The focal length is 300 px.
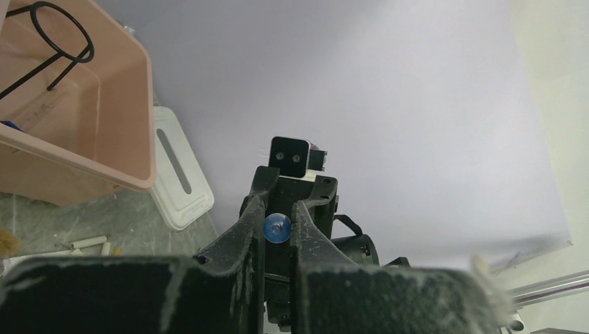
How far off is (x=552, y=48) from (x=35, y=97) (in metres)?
1.000

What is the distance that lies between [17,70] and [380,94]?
68.8 cm

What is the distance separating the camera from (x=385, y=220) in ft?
2.519

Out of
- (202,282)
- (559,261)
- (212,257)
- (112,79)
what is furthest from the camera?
(559,261)

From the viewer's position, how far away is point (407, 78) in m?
0.714

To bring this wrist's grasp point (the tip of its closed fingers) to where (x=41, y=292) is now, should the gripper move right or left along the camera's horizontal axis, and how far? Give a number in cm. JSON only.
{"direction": "left", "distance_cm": 2.1}

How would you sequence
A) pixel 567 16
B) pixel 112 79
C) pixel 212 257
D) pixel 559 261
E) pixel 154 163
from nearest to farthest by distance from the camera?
pixel 212 257 < pixel 154 163 < pixel 112 79 < pixel 567 16 < pixel 559 261

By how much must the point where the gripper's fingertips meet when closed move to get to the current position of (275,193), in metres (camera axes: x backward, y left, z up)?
(-0.134, 0.011, -0.006)

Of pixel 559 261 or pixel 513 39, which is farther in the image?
pixel 559 261

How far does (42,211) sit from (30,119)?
141mm

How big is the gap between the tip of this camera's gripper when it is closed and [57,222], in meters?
0.430

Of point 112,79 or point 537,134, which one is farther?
point 537,134

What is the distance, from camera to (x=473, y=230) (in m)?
0.734

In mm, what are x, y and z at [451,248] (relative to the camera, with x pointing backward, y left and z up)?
(-749, -396, -200)

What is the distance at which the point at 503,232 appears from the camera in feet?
2.370

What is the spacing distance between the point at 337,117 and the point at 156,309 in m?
0.749

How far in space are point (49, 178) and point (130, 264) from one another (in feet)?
1.356

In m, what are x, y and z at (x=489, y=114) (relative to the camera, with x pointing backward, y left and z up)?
(-0.692, -0.456, 0.127)

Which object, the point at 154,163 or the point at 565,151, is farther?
the point at 565,151

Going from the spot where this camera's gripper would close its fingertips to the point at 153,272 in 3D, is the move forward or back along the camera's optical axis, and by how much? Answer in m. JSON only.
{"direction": "back", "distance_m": 0.116}

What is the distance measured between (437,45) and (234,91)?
1.673 feet

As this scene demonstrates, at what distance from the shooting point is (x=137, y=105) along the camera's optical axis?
1.610 feet

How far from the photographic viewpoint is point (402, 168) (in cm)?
74.3

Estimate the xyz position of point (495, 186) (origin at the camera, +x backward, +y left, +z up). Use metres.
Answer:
(-0.711, -0.483, -0.041)

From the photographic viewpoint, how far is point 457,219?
28.99 inches

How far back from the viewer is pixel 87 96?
0.534 m

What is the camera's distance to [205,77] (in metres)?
0.804
